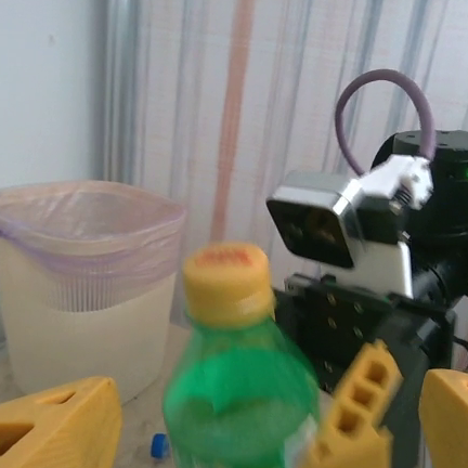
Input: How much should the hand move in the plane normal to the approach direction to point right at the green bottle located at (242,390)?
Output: 8 millimeters left, 39 millimeters down
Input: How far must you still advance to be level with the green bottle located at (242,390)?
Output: 37 millimeters
